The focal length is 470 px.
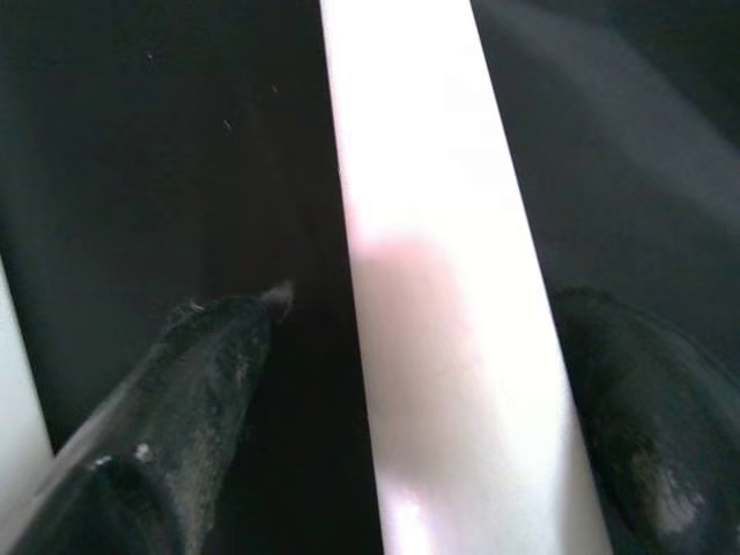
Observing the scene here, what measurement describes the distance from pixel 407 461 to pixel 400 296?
0.027 m

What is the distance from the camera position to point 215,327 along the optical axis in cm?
7.6

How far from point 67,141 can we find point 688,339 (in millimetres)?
139

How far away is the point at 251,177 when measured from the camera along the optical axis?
0.113 metres

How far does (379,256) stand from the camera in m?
0.083

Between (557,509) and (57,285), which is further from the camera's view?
(57,285)

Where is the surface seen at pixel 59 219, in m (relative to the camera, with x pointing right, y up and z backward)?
(-0.074, 0.013, -0.111)

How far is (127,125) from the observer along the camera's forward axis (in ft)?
0.386

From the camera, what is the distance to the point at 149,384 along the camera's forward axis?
0.062m

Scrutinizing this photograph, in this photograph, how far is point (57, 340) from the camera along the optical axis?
4.09 inches

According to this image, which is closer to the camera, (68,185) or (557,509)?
(557,509)

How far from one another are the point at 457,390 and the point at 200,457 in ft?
0.127

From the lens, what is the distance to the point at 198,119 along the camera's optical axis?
119 millimetres

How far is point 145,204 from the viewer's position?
0.365 feet

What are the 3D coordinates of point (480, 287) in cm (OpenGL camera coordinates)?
(1.9, -0.3, -7.8)

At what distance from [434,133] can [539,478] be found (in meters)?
0.064

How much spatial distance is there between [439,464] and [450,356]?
1.6cm

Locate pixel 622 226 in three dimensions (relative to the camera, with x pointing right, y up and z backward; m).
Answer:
(0.068, 0.012, -0.122)

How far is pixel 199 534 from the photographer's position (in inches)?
2.56

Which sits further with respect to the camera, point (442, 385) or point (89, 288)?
point (89, 288)

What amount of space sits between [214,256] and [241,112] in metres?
0.038
